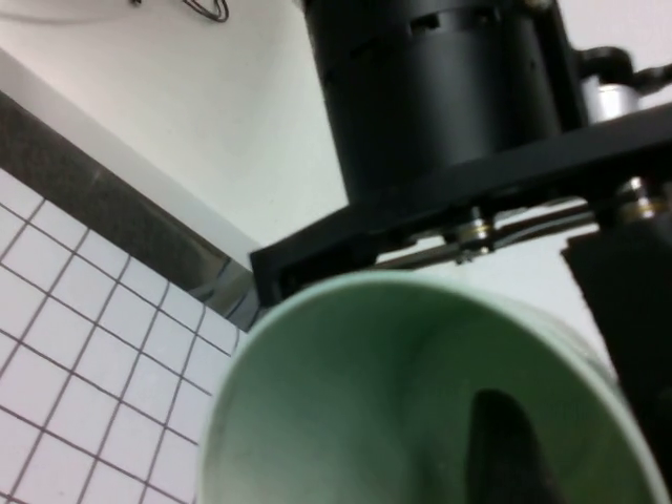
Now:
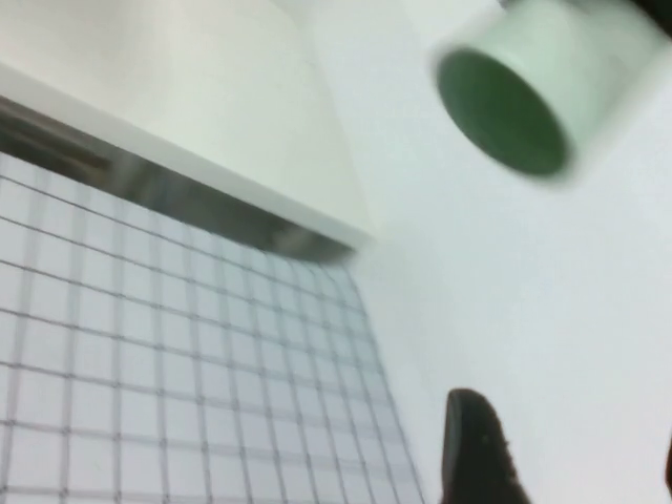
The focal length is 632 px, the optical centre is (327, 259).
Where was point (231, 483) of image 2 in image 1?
out of view
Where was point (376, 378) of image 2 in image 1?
out of view
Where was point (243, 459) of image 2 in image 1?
out of view
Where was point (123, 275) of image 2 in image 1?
[164, 414]
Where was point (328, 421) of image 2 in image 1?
out of view
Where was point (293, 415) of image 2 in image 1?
out of view
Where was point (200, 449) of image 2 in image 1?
out of view
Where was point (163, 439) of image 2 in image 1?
out of view
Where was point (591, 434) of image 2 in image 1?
out of view
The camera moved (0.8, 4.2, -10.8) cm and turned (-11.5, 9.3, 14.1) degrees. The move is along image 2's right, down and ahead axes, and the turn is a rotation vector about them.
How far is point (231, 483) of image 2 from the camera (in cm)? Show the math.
Same point in image 1: out of view, so can't triangulate
Depth ≈ 50.3 cm
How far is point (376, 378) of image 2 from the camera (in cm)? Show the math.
Same point in image 1: out of view, so can't triangulate
Depth ≈ 72.7 cm
